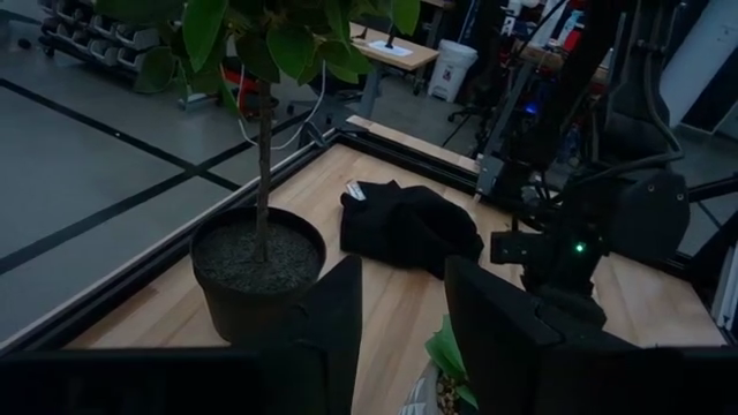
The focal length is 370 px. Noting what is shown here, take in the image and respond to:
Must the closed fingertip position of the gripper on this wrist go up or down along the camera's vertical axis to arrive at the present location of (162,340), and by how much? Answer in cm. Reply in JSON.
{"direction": "down", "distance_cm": 10.1}

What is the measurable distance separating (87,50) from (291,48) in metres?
3.531

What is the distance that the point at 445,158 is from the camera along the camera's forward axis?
0.849 m

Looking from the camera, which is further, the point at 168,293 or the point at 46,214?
the point at 46,214

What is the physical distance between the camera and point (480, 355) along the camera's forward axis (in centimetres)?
8.0

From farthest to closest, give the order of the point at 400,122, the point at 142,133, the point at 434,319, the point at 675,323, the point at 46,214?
the point at 400,122 > the point at 142,133 > the point at 46,214 > the point at 675,323 > the point at 434,319

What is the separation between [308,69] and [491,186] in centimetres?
61.8

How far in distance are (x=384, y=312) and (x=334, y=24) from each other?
338mm

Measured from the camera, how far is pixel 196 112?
2.795 metres

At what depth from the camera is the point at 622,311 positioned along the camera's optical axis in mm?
563

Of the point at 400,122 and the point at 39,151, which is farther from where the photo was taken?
the point at 400,122

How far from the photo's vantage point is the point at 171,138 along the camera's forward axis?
7.864 ft

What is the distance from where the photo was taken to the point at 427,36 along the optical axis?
4716mm

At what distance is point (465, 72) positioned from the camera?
4298 millimetres

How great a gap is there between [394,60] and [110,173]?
1.669m

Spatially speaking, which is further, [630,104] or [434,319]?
[434,319]

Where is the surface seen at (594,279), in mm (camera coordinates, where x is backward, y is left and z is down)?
(-614, -369, 113)

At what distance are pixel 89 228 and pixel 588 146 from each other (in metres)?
1.917

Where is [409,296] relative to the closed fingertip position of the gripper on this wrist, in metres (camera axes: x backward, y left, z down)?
(-0.366, -0.038, 0.089)

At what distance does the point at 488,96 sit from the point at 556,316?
4517 mm

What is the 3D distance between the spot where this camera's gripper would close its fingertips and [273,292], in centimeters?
21.7

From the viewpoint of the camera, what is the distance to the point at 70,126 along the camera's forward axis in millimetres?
2232

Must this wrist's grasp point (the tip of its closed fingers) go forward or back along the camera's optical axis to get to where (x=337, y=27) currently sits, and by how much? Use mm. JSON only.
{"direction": "forward", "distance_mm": 72}

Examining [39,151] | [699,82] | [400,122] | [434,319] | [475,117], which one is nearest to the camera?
[434,319]

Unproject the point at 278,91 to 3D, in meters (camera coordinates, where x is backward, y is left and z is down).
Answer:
(-3.335, 0.836, -1.073)

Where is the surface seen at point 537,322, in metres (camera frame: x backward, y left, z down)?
(-0.065, -0.029, 0.019)

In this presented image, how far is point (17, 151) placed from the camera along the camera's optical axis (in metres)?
1.924
